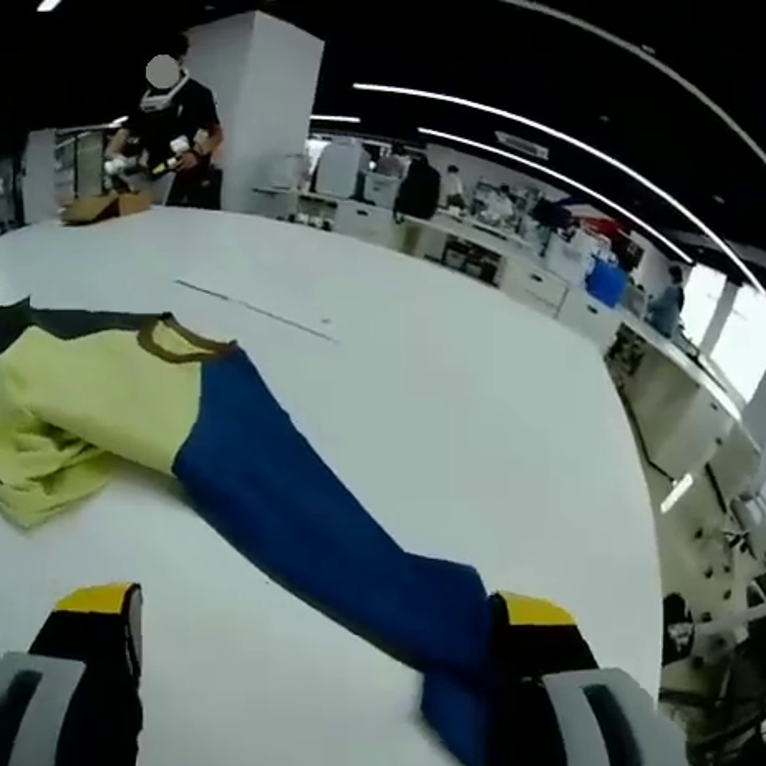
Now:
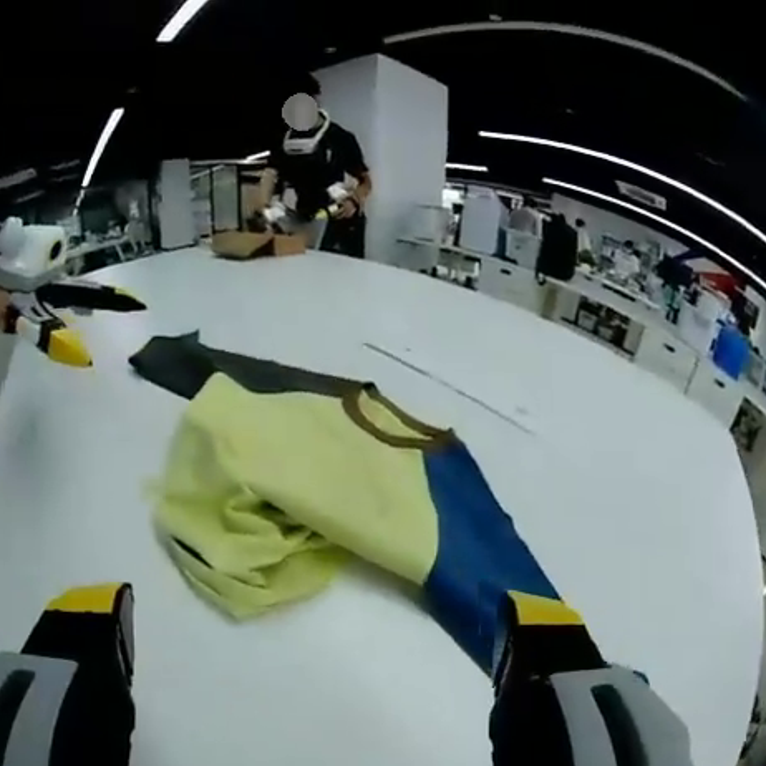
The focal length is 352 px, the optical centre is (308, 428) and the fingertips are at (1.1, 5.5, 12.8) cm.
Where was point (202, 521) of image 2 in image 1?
out of view
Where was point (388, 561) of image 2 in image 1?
[145, 458]
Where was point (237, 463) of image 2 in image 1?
[24, 393]
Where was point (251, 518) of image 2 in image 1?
[33, 437]
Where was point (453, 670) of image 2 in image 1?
[203, 548]
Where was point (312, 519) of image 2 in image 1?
[84, 431]
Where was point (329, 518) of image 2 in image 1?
[96, 427]
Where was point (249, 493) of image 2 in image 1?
[30, 416]
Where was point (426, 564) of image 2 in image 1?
[172, 453]
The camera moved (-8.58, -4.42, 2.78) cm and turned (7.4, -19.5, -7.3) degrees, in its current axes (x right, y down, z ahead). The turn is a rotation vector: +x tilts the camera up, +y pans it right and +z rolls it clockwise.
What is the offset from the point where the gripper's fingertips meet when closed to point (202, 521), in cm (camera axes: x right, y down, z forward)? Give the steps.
Same point in image 1: out of view, so can't triangulate
Depth by eye: about 22.6 cm
Right of the camera: about -7.2 cm
Down from the camera: about 6.4 cm
From the fingertips = (right, down, depth) - fingertips = (-7.2, 6.4, 22.6) - (1.1, 5.5, 12.8) = (-8.3, 0.9, 9.8) cm
Between the fingers? no
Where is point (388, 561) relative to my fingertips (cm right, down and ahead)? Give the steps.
Same point in image 1: (145, 458)
Lens distortion: too large to triangulate
Depth by eye: about 20.6 cm
Right of the camera: about 5.0 cm
Down from the camera: about 8.4 cm
From the fingertips = (right, down, depth) - fingertips = (5.0, 8.4, 20.6) - (1.1, 5.5, 12.8) = (3.9, 2.9, 7.8) cm
Between the fingers? no
